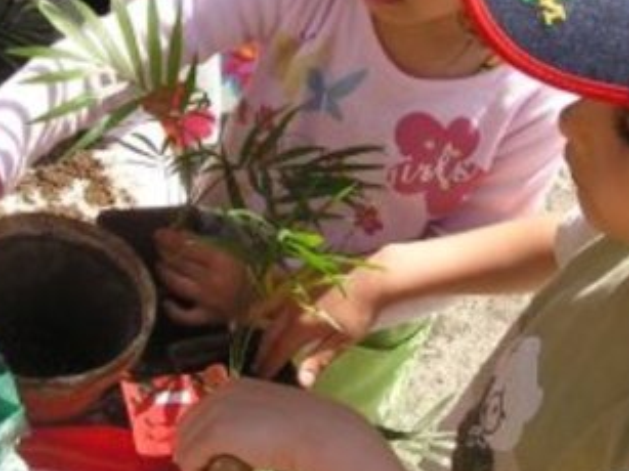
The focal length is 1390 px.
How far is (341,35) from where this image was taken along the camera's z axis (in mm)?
1256

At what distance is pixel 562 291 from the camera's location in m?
1.13

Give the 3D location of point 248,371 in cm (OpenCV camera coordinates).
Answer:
(-5, 11, 108)

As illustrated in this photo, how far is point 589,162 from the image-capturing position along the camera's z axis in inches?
37.1

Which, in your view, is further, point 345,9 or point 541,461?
point 345,9

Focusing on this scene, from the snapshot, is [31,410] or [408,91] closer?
[31,410]

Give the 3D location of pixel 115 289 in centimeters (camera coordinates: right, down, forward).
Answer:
(-15, 4, 105)

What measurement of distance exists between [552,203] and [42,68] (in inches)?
56.6

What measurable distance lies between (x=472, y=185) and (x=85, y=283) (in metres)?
0.42

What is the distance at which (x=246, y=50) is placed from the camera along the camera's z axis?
5.32 ft

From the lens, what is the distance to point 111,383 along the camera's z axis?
1.04m

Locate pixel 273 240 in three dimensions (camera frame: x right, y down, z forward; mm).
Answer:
(-32, 4, 1072)

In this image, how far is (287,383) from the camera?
106 centimetres

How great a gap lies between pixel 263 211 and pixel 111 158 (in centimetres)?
37

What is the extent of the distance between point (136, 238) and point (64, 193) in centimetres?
34

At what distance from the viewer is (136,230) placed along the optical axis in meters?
1.12

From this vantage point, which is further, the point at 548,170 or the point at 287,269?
the point at 548,170

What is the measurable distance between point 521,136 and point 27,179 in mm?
508

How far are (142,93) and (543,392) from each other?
389mm

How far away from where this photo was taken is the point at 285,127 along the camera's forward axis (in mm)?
1238

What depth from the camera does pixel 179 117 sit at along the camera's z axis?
43.5 inches
